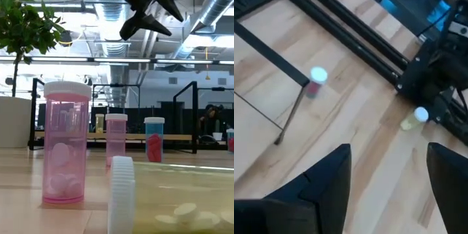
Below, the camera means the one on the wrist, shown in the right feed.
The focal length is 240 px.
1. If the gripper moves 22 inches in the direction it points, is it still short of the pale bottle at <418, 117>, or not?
no
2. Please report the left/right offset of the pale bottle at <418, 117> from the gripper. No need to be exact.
8 centimeters to the right
